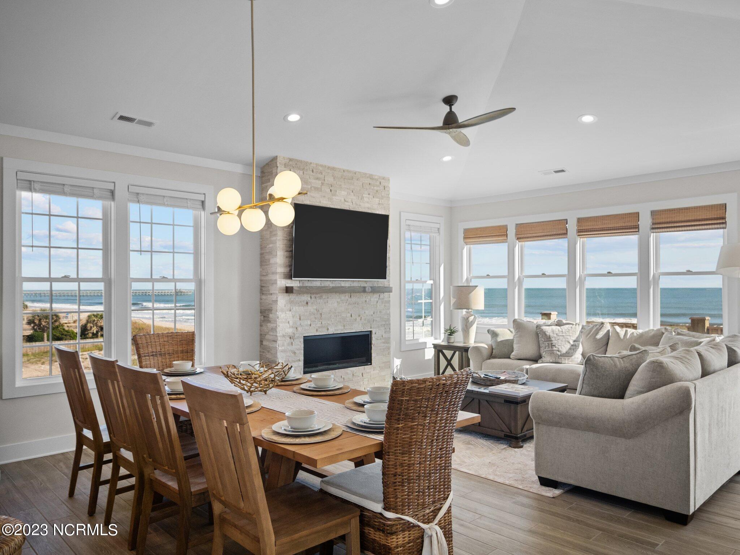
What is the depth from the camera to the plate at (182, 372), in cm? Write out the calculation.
Edges: (162, 372), (203, 370)
Actual size across the view ≈ 31.8 cm
Apparent size = sqrt((203 - 162)^2 + (372 - 370)^2) = 41 px
Focal length ≈ 560 px
Depth = focal length * actual size / apparent size = 560 * 31.8 / 41 = 434.3 cm
